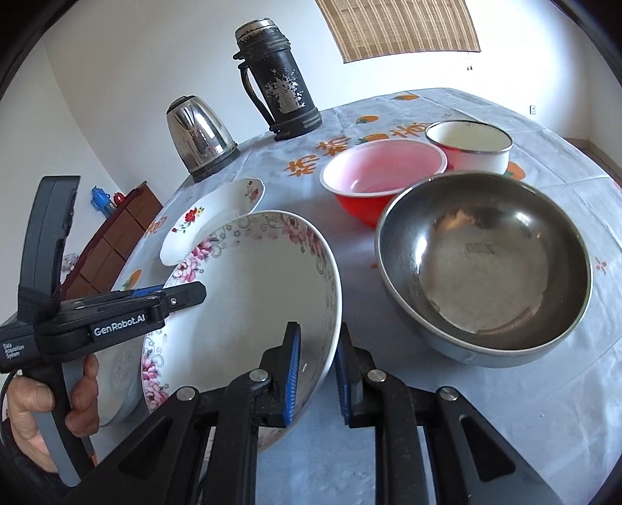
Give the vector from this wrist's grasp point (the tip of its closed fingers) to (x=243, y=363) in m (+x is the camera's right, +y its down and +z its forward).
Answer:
(-0.051, 0.032, 0.027)

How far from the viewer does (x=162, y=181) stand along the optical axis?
1.97m

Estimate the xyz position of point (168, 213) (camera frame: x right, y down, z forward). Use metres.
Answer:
(-0.373, -0.140, 0.521)

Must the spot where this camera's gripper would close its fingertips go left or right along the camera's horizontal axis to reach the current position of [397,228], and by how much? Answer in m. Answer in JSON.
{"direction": "right", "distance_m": 0.048}

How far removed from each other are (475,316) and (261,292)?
0.491 feet

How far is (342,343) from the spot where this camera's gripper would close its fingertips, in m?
0.03

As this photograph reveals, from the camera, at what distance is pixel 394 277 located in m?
0.12

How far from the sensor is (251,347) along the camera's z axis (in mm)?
162

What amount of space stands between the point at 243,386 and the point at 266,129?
1972mm

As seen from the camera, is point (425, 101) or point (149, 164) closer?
point (425, 101)

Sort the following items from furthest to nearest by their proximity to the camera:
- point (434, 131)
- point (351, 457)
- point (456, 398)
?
1. point (434, 131)
2. point (351, 457)
3. point (456, 398)

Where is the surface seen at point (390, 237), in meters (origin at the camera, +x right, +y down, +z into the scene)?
(0.043, -0.016, 0.127)

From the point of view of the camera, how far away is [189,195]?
531mm

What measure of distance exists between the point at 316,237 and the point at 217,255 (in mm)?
100

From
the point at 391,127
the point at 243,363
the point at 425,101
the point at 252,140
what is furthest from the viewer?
the point at 252,140

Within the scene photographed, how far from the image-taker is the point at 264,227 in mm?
179

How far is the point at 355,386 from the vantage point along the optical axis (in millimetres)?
74

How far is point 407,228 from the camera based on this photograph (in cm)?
13.6

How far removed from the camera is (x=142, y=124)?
147.0 cm

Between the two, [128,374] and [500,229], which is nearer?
[500,229]

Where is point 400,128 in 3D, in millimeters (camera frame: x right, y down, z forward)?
(158, -252, 360)

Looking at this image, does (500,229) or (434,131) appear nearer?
(500,229)

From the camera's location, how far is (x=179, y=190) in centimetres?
62.2

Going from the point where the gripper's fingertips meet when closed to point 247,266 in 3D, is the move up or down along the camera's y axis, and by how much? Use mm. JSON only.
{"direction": "up", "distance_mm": 37}

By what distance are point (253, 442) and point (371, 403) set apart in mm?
40

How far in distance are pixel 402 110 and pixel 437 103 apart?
0.11 meters

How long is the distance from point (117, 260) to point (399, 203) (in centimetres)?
223.6
